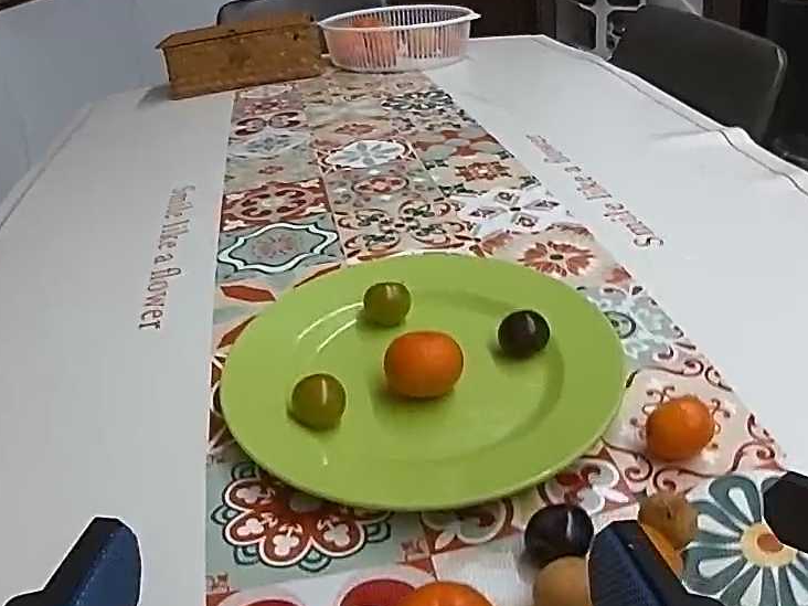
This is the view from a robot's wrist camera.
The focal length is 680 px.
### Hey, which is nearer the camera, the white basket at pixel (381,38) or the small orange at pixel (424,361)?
It looks like the small orange is nearer.

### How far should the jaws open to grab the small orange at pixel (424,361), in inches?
Looks like 1.6 in.

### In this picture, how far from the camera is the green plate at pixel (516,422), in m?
It's about 0.341 m away.

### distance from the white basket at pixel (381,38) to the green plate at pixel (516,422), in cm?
Close to 82.5 cm.

